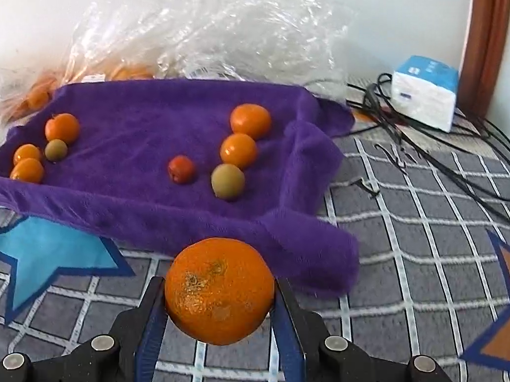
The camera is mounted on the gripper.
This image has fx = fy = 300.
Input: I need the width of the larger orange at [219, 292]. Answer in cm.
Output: 4 centimeters.
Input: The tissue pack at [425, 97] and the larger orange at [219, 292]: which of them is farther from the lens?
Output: The tissue pack.
